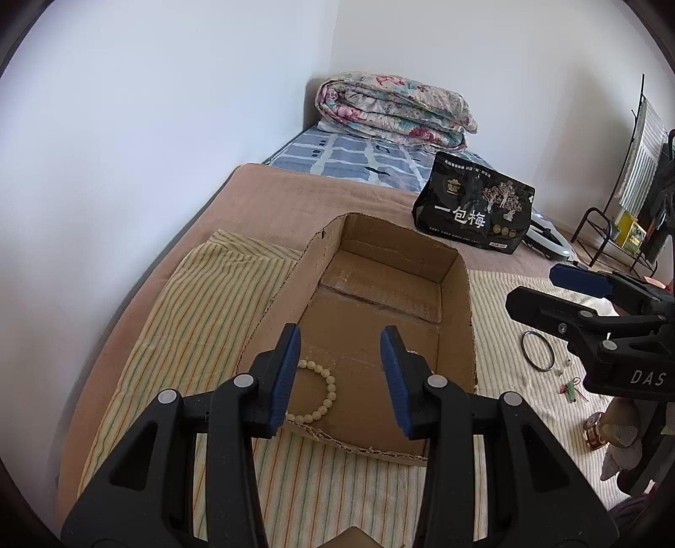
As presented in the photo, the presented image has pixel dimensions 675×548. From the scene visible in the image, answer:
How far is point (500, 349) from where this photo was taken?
0.888ft

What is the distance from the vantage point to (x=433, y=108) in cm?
91.3

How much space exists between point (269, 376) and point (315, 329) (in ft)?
0.607

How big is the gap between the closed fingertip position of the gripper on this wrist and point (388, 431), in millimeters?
129

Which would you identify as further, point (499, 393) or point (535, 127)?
point (535, 127)

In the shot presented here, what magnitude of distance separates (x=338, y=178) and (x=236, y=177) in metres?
0.247

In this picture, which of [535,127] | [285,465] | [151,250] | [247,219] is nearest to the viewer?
[285,465]

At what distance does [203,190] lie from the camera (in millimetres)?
407

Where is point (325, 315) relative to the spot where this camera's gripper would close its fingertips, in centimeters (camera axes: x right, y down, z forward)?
(-1.4, 1.8, 14.5)

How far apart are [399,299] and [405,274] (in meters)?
0.054

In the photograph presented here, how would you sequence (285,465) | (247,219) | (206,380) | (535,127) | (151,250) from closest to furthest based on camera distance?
(285,465), (206,380), (151,250), (247,219), (535,127)

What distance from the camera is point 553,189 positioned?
1.468m

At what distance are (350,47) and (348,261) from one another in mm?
1481

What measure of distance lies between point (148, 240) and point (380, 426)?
35.8 cm

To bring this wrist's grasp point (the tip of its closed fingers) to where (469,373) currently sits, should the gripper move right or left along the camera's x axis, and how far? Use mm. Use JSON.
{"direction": "right", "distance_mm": 110}

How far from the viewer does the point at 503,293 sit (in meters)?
0.356

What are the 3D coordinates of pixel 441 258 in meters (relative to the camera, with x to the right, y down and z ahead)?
(0.135, -0.010, 0.322)

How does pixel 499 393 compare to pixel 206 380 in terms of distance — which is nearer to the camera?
pixel 206 380

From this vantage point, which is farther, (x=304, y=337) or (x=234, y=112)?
(x=234, y=112)

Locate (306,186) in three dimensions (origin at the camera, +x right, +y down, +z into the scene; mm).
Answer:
(-67, -164, 517)

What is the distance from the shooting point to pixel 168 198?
0.314 m

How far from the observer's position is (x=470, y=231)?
438 millimetres

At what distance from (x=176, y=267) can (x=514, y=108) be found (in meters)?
1.929

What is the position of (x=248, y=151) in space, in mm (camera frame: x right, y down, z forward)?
(-220, -280, 563)

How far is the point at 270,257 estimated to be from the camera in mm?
334

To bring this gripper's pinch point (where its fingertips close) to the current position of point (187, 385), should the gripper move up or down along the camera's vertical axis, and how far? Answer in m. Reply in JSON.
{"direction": "down", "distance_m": 0.073}

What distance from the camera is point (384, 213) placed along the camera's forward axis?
48.8 cm
